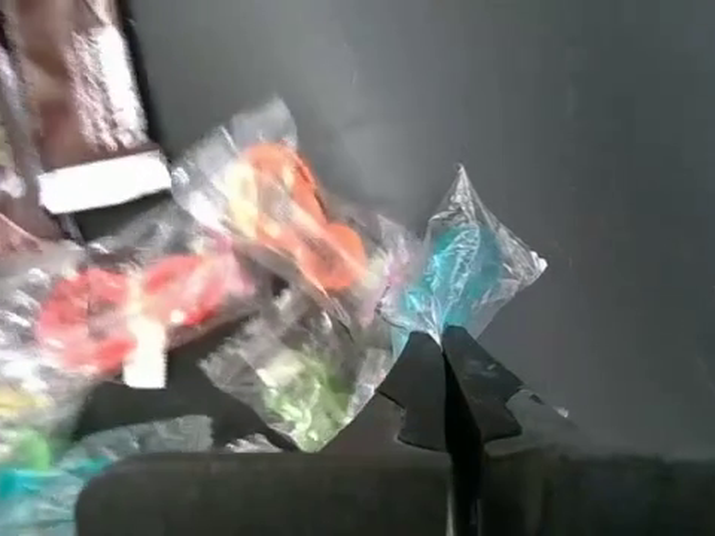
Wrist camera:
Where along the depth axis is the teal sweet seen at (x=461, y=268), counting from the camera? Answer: 0.140 metres.
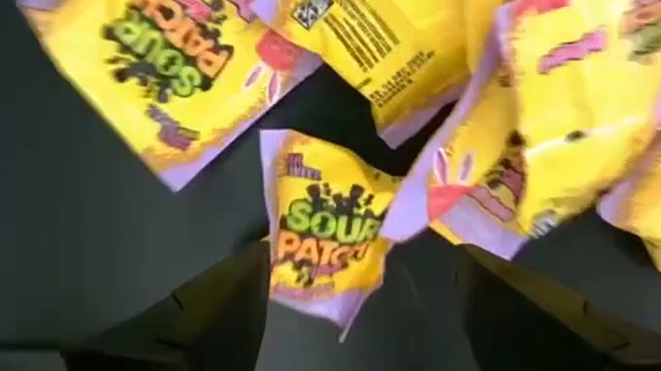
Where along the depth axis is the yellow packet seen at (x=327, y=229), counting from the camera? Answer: 0.152 metres.
